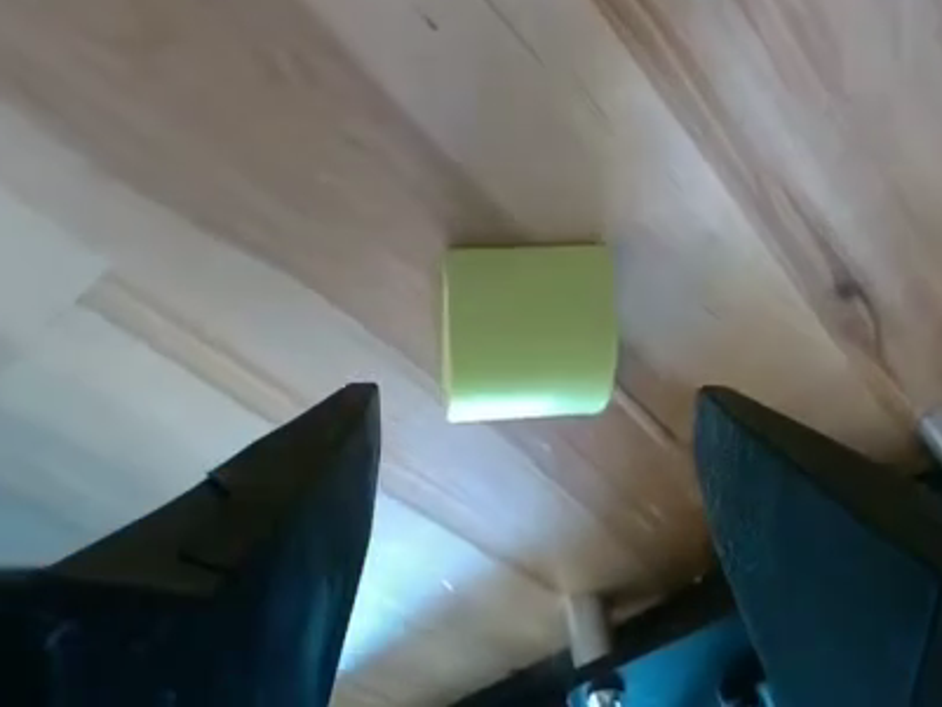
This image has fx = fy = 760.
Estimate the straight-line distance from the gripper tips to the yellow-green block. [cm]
~2.8cm
